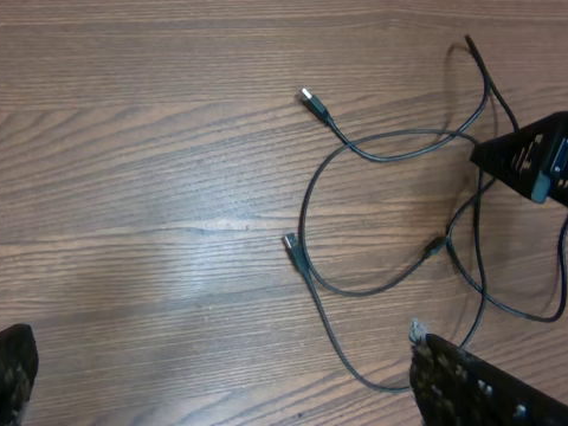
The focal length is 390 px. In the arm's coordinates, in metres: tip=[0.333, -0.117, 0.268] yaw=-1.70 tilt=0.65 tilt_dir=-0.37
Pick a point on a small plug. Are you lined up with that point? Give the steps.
Small plug: pixel (308, 98)
Spot straight below the gripper: (175, 296)
Gap right in the image ≈ 0.131 m
Gap up in the image ≈ 0.205 m
Image right, in the arm's axes = (cos(yaw), sin(yaw)) = (cos(-1.70), sin(-1.70)) = (-0.129, -0.992)
Image up, in the arm's axes = (-sin(yaw), cos(yaw)) = (0.992, -0.129)
Move = gap right × image right + gap up × image up = 0.131 × (-0.129, -0.992) + 0.205 × (0.992, -0.129) = (0.186, -0.156) m
Target = tip + move = (0.333, -0.117) + (0.186, -0.156) = (0.519, -0.273) m
Distance to move = √(0.186² + (-0.156)²) = 0.243 m
Lined up (within 0.02 m)? 0.243 ≥ 0.02, so no
